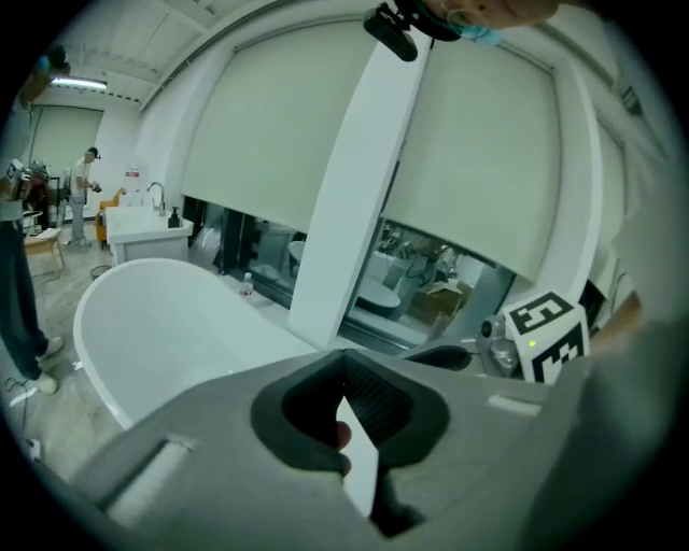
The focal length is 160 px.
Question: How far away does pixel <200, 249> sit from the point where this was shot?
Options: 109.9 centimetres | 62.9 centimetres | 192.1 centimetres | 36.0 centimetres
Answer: 109.9 centimetres

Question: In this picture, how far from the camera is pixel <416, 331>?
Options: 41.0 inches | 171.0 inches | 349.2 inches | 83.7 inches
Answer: 41.0 inches

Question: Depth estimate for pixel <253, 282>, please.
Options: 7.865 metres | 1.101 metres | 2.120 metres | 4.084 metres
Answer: 1.101 metres

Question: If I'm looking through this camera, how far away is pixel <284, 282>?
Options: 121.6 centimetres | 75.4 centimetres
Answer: 121.6 centimetres

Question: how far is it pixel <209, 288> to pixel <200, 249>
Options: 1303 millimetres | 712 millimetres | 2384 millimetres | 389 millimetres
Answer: 712 millimetres

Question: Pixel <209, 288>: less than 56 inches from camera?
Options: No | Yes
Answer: Yes

